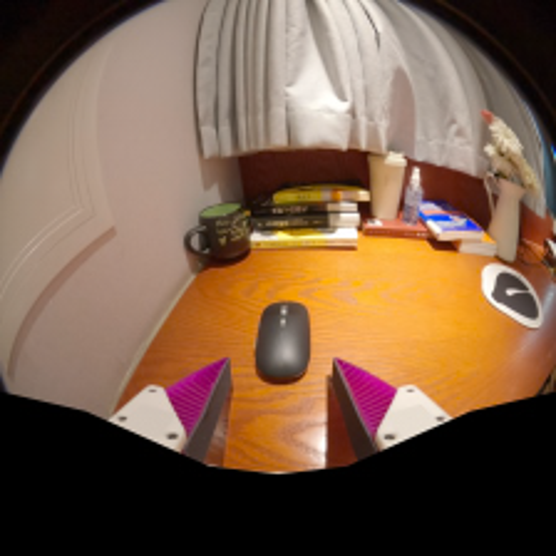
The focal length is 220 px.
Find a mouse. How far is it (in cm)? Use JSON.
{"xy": [281, 348], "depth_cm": 20.8}
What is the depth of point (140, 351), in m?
0.241
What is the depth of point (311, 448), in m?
0.143
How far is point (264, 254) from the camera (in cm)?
41.9
